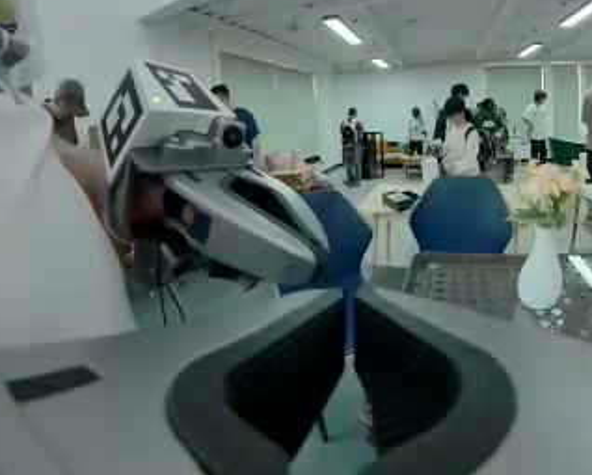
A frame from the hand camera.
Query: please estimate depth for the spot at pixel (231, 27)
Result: ~3354 mm
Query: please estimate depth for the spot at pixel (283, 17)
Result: ~3162 mm
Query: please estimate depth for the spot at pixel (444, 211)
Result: ~1084 mm
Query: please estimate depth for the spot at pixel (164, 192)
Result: ~171 mm
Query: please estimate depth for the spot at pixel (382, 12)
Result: ~2913 mm
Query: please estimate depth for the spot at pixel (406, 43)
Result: ~3676 mm
